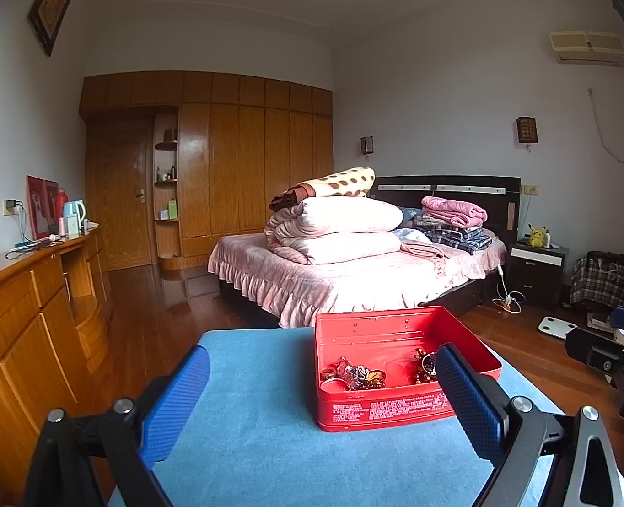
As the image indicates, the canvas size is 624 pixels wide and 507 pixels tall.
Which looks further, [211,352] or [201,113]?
[201,113]

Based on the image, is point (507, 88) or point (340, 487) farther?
point (507, 88)

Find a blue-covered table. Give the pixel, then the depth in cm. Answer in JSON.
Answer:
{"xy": [254, 466], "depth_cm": 23.5}

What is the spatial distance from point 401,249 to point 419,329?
45.74 inches

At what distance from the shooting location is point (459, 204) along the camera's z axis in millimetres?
1712

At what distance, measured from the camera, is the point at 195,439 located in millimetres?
268

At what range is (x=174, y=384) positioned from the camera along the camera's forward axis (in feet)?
0.254

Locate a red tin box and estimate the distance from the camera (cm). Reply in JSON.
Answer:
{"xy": [384, 414], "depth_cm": 28.4}

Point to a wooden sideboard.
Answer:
(25, 302)

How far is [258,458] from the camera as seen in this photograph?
0.248 m

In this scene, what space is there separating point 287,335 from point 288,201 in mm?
917

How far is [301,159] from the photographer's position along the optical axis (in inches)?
150.31

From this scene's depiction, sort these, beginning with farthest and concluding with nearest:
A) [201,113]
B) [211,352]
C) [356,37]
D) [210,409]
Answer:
1. [356,37]
2. [201,113]
3. [211,352]
4. [210,409]

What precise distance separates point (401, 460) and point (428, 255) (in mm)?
1411

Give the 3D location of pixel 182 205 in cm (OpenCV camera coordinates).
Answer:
(-154.7, -57.9, 307.1)

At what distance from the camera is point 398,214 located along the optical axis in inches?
60.50

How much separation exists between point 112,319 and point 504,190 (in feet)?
11.389

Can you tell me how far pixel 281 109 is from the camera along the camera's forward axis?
11.545ft

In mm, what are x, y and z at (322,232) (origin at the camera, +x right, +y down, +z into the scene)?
(49, -96, 1294)

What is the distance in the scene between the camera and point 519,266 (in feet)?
5.762
